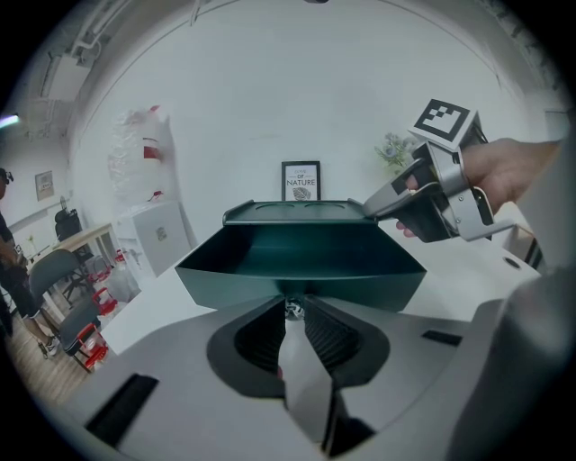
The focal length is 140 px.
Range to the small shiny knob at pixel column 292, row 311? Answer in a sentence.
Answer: The depth of the small shiny knob at pixel column 292, row 311 is 112 millimetres.
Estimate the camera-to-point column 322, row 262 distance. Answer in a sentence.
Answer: In camera coordinates, point column 322, row 262 has a depth of 201 millimetres.
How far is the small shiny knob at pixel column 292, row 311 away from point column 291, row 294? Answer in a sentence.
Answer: The segment joining the small shiny knob at pixel column 292, row 311 and point column 291, row 294 has a length of 16 millimetres.
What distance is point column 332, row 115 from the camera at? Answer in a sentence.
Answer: From the viewpoint of this photo, point column 332, row 115 is 429 millimetres away.
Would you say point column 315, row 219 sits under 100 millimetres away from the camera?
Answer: no
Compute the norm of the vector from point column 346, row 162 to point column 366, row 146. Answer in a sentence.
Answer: The 3D distance between point column 346, row 162 and point column 366, row 146 comes to 114 millimetres.
